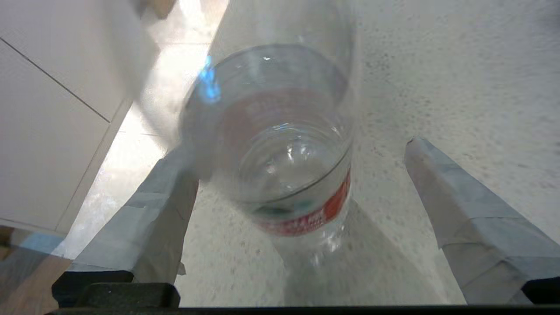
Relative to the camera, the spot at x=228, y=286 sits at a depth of 8.2 inches.
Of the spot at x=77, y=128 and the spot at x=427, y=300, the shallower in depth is the spot at x=427, y=300.
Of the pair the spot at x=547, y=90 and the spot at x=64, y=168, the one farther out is the spot at x=64, y=168.
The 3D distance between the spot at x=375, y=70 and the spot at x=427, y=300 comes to 7.5 inches.
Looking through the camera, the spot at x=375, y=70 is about 10.2 inches away.
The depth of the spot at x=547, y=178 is 7.6 inches.
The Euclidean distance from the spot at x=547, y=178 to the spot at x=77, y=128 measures 57.0 inches.
